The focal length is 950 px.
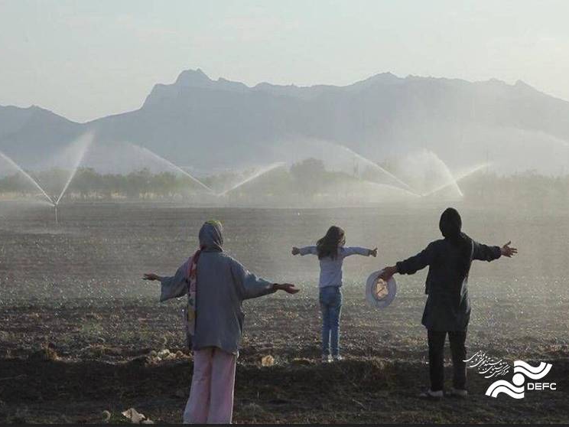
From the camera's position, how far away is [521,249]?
118 ft

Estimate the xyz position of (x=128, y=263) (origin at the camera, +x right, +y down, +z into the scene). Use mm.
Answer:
(-4870, 1568, 29750)

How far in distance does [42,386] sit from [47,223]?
143 feet

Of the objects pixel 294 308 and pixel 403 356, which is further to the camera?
pixel 294 308

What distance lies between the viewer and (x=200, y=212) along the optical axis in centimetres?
6660

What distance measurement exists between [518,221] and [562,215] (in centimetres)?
965

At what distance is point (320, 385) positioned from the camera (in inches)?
432

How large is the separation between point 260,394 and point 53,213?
59.0 metres

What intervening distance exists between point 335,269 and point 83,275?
15.2 m

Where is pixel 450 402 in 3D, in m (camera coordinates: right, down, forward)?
(1.77, 2.01, 10.18)

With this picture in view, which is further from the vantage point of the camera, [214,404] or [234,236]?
[234,236]

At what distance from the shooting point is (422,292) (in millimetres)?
21462

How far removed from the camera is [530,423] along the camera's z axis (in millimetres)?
9339

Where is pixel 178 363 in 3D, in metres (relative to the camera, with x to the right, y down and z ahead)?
(-1.29, 1.82, 11.61)

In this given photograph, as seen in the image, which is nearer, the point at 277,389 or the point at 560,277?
the point at 277,389

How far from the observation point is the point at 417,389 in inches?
434

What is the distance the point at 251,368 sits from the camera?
1142cm

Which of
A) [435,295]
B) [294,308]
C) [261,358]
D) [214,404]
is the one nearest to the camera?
[214,404]

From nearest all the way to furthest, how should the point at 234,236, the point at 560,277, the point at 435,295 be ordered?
the point at 435,295 < the point at 560,277 < the point at 234,236

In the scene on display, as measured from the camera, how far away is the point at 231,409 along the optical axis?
8727mm

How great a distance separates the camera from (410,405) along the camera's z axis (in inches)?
395

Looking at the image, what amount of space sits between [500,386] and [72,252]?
25.2 metres

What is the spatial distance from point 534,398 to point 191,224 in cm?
4049
